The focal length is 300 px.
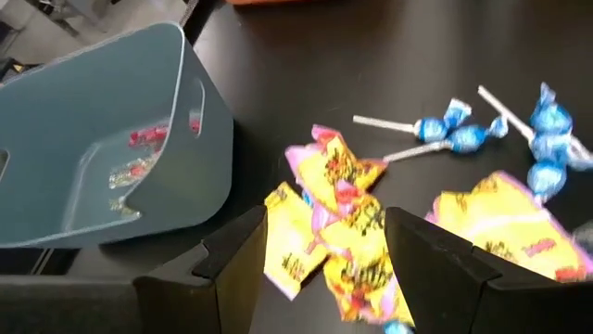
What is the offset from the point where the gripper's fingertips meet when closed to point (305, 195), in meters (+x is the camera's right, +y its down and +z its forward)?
(-0.005, 0.003, 0.159)

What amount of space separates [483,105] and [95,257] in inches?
17.67

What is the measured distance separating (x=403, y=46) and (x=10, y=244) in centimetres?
44.3

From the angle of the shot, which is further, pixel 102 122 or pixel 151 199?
pixel 102 122

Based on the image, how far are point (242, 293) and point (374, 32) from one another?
33.4cm

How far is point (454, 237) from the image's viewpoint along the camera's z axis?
0.079 m

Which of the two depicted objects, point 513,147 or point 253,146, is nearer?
point 513,147

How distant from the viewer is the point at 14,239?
0.324 metres

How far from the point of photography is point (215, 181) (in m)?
0.290

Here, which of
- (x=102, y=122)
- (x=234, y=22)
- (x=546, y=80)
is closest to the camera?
(x=546, y=80)

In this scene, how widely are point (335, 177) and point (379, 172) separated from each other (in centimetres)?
3.9

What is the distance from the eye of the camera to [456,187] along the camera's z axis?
0.770 ft

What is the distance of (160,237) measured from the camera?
33.4cm

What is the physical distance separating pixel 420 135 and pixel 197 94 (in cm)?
20.7

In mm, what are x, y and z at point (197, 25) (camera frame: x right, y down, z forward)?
(-169, -240, 495)

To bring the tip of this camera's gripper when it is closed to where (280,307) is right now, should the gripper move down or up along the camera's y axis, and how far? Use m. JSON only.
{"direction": "down", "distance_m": 0.096}

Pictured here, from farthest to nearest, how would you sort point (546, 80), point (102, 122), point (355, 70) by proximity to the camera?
point (102, 122) → point (355, 70) → point (546, 80)

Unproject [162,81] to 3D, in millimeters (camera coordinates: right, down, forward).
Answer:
(-157, -102, 343)

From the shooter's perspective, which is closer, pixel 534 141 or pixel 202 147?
pixel 534 141

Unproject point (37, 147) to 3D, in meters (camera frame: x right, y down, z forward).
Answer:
(-0.330, -0.028, 0.374)

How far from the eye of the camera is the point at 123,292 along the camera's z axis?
35 mm

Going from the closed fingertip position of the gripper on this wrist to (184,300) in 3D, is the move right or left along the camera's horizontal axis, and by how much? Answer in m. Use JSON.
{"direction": "left", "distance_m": 0.028}

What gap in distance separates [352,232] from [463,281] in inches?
6.19

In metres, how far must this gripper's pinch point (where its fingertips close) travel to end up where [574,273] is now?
0.155

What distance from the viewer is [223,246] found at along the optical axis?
0.241 feet

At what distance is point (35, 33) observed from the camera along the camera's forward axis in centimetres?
322.9

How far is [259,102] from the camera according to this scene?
1.186 feet
